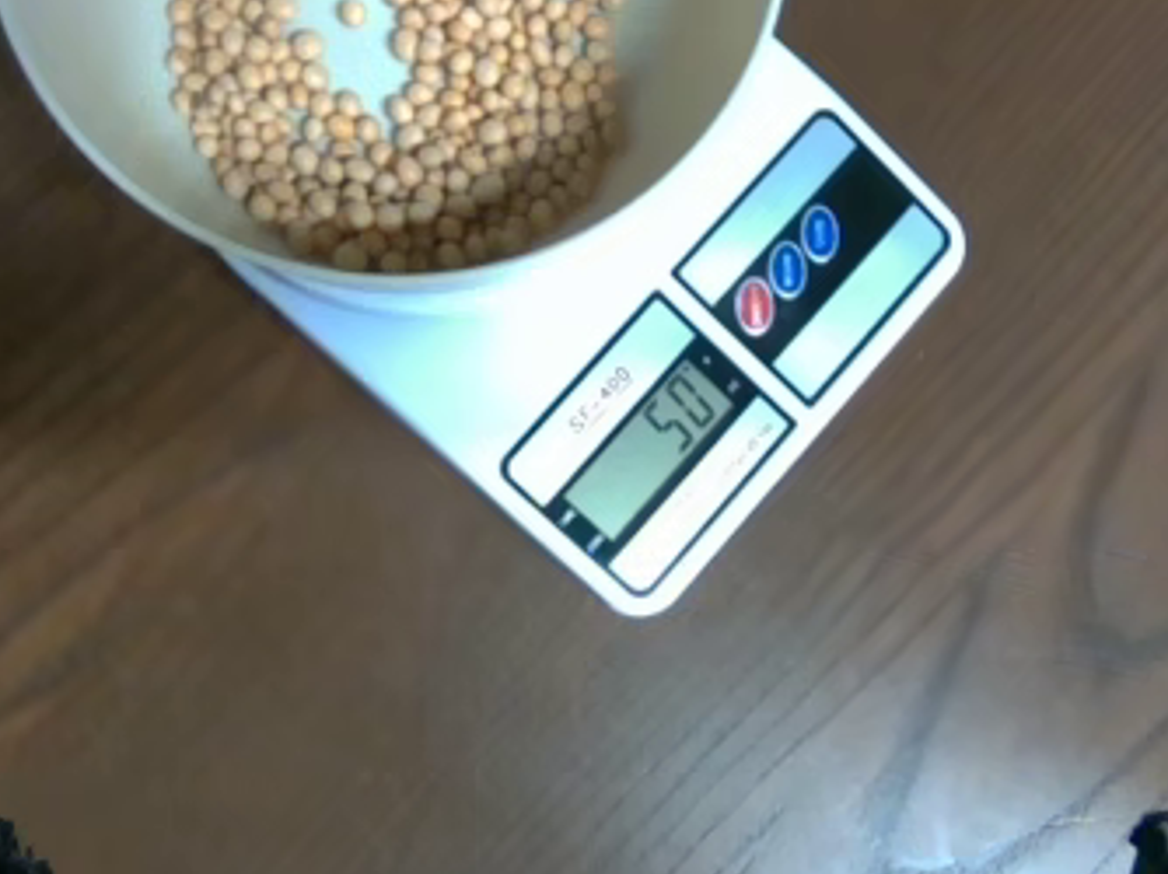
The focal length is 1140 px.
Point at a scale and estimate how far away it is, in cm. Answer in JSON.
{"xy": [624, 400], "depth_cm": 31.4}
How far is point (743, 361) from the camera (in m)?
0.320
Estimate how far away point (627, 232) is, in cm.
31.4
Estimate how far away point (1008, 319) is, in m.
0.347
